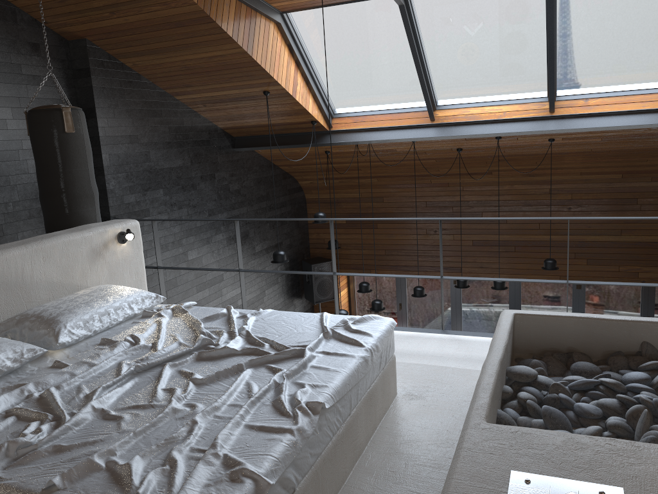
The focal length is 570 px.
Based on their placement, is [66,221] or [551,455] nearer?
[551,455]

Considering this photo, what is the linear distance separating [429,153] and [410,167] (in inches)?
28.4

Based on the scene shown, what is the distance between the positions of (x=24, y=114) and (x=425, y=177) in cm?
564

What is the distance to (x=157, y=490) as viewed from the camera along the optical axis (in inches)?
64.8

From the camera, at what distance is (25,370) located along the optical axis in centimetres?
262

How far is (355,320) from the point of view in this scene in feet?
9.78

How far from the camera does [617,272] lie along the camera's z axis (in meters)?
8.28

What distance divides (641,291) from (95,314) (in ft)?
26.9

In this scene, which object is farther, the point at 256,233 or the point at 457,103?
the point at 256,233

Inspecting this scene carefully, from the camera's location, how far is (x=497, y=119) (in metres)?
6.40

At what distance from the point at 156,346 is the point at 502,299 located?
7645 mm

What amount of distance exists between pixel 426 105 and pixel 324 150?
1.89m

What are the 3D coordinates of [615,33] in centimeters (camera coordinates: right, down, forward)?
(273, -202, 543)

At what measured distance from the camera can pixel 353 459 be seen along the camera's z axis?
2.42m

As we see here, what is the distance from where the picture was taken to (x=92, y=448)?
190cm

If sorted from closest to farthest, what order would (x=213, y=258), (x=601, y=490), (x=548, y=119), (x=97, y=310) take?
(x=601, y=490) < (x=97, y=310) < (x=548, y=119) < (x=213, y=258)

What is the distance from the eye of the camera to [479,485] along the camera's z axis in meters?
1.66

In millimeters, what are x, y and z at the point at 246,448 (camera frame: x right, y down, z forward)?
(-267, 654, 1844)

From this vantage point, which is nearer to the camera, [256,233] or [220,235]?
[220,235]

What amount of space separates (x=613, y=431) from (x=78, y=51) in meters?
5.32

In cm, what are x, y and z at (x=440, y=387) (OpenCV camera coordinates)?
(61, 78, 313)

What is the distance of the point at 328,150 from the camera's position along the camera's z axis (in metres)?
7.94

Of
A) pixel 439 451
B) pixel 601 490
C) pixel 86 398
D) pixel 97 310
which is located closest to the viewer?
pixel 601 490
